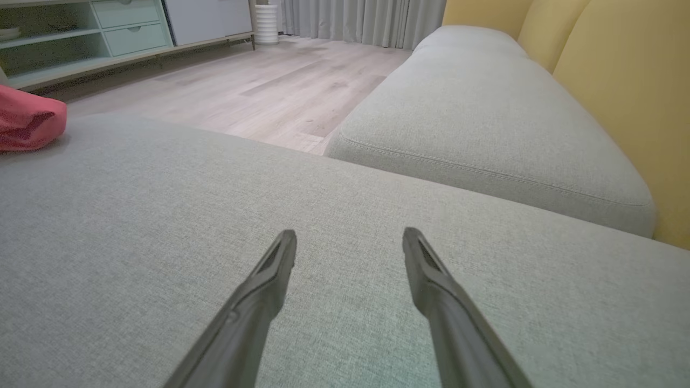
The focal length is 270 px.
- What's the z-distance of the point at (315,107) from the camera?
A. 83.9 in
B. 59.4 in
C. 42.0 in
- B.
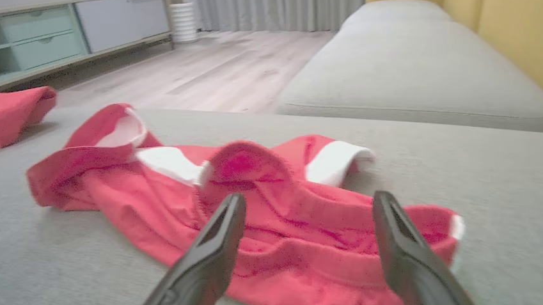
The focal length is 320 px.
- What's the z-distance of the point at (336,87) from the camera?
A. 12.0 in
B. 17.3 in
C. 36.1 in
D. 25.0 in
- D.
